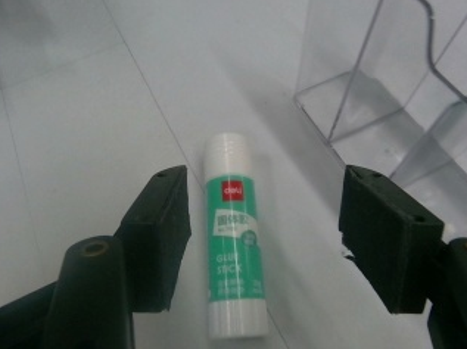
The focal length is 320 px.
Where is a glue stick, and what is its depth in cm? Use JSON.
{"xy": [237, 308], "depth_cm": 12.5}
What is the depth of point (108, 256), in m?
0.07
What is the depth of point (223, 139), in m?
0.16
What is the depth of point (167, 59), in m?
0.23
